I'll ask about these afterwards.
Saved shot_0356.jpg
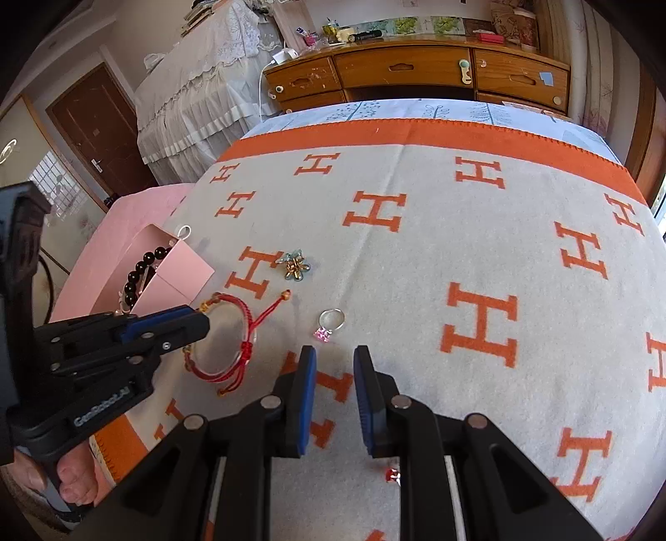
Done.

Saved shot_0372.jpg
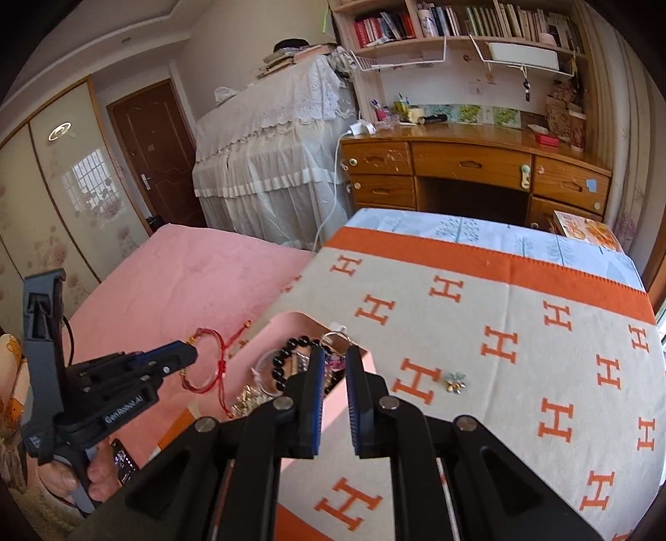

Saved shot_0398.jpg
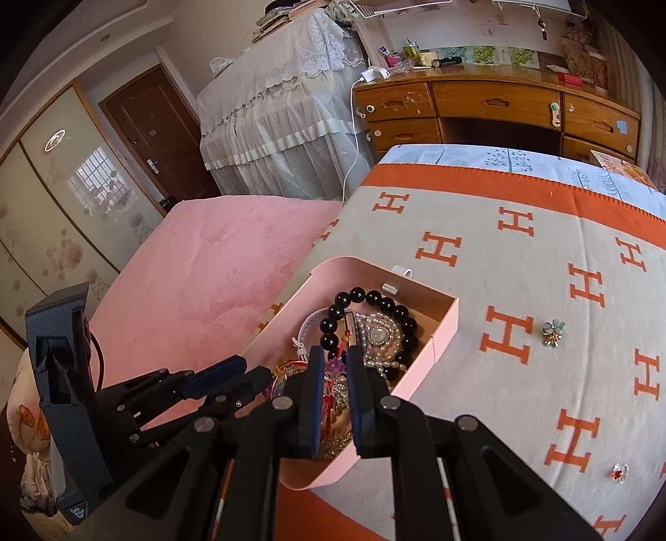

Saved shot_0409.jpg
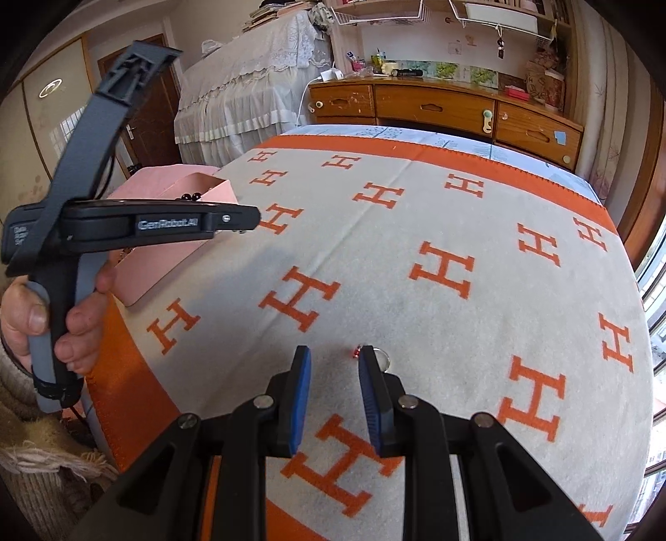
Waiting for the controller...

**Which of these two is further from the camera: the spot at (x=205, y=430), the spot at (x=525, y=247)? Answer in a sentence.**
For the spot at (x=205, y=430) versus the spot at (x=525, y=247), the deeper object is the spot at (x=525, y=247).

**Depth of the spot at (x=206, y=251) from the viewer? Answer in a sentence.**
Seen from the camera, the spot at (x=206, y=251) lies at a depth of 9.5 inches.

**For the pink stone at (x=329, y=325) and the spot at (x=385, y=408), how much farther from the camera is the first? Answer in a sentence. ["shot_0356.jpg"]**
The pink stone at (x=329, y=325) sits deeper in the scene than the spot at (x=385, y=408), by 3.2 inches.

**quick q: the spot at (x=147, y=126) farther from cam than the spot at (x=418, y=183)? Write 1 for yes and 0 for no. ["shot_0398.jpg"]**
1

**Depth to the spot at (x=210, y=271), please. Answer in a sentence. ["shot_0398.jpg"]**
Along the camera's viewing axis, the spot at (x=210, y=271) is 27.5 inches out.

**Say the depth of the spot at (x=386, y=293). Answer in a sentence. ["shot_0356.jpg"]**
Looking through the camera, the spot at (x=386, y=293) is about 6.1 inches away.

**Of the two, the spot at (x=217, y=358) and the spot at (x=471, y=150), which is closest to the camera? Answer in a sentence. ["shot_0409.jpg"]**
Of the spot at (x=217, y=358) and the spot at (x=471, y=150), the one in front from the camera's view is the spot at (x=217, y=358).

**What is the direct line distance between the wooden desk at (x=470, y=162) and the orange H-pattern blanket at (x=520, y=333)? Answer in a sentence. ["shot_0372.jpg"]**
The direct distance between the wooden desk at (x=470, y=162) and the orange H-pattern blanket at (x=520, y=333) works out to 31.4 inches.

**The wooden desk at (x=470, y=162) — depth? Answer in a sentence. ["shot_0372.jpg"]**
The distance between the lens and the wooden desk at (x=470, y=162) is 30.6 inches.

